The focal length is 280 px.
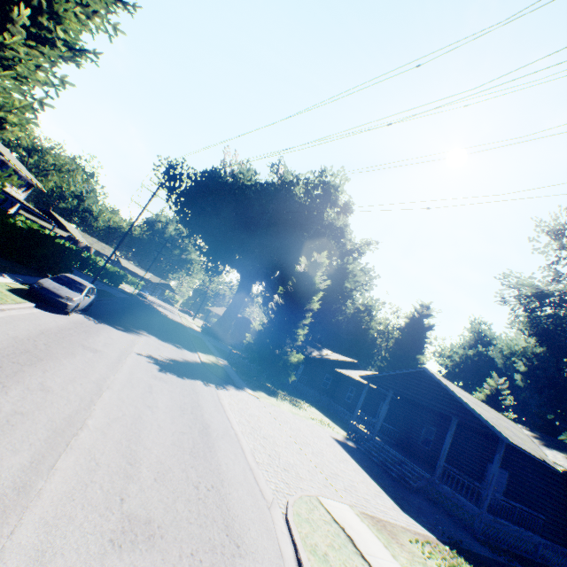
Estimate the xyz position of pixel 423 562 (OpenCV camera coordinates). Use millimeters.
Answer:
(3837, 7613, 7746)

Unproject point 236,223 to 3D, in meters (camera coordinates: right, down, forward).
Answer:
(-7.53, -9.68, 45.91)

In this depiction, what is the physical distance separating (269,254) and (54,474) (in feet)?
144

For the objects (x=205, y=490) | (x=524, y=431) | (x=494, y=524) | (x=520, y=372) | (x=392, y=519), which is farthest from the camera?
(x=520, y=372)

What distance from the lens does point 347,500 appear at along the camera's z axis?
925cm

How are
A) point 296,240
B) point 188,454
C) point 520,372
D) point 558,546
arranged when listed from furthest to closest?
point 296,240, point 520,372, point 558,546, point 188,454

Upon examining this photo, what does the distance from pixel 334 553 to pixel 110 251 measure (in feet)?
260

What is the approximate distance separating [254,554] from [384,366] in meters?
53.6

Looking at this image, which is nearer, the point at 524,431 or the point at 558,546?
the point at 558,546

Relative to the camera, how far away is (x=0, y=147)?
32812 mm

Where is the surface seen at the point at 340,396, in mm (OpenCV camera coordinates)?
(6500, 12850, 32250)

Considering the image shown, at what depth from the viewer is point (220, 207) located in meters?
44.8

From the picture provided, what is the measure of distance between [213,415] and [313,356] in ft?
80.4

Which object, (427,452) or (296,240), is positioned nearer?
(427,452)

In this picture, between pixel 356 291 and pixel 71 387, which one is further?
pixel 356 291

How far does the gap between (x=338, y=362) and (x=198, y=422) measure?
95.2 ft

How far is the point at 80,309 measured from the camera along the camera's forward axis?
50.4 feet

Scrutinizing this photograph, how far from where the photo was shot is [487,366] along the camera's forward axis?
57.9 metres

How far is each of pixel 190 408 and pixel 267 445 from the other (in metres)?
3.07

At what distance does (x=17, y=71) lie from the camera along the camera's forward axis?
1092cm

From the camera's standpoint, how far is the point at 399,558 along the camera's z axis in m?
6.99

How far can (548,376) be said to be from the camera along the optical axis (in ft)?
77.8

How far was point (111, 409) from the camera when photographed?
7.02 metres
